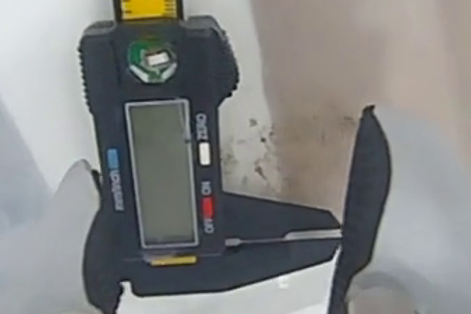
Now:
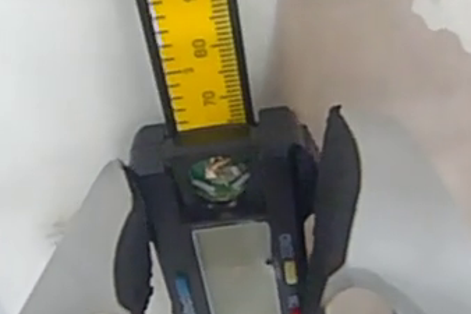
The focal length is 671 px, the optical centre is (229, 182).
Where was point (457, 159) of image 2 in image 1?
out of view
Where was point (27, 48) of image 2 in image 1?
out of view
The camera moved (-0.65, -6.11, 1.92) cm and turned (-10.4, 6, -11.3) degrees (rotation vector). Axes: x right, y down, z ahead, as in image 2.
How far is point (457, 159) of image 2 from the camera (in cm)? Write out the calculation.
In image 1: out of view, so can't triangulate
Depth by eye ≈ 13.7 cm
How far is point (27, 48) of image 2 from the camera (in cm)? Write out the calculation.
In image 1: out of view, so can't triangulate
Depth by eye ≈ 11.6 cm
